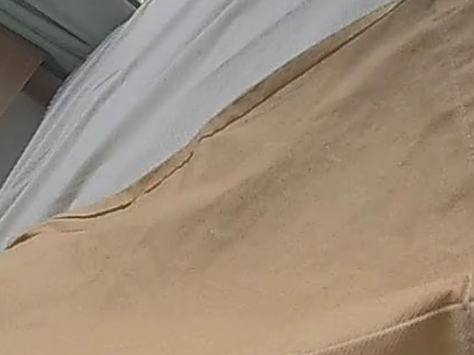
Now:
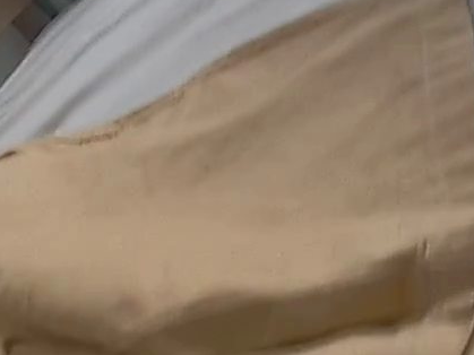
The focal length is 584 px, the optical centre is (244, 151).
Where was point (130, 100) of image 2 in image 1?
[140, 164]
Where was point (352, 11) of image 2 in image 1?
[361, 38]
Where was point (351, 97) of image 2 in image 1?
[373, 144]
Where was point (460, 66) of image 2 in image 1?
out of view
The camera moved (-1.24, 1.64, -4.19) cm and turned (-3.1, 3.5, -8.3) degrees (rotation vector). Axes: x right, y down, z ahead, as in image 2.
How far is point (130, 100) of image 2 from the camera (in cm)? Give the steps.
Match in image 1: (140, 164)
Lens distortion: small
With the camera's turn undone = (140, 164) rotated by (3.1, -3.5, 8.3) degrees = (104, 114)
Disparity in x = 104 - 130 = -26 px
Pixels from centre = 104 - 244 = -140 px
Depth = (focal length * move right - pixels from centre * move ahead) / disparity = (584 * (-1.24) - (-140) * (-4.19)) / (-26) = (-724.16 - 586.6) / (-26) = -1310.76 / (-26) = 50.4 cm
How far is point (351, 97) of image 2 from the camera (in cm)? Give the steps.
Match in image 1: (373, 144)
Lens distortion: small
With the camera's turn undone = (373, 144) rotated by (3.1, -3.5, 8.3) degrees = (338, 129)
Disparity in y = 129 - 97 = 32 px
Pixels from centre = 129 - 151 = -22 px
Depth = (focal length * move down - pixels from centre * move ahead) / disparity = (584 * 1.64 - (-22) * (-4.19)) / 32 = (957.76 - 92.18) / 32 = 865.58 / 32 = 27.0 cm
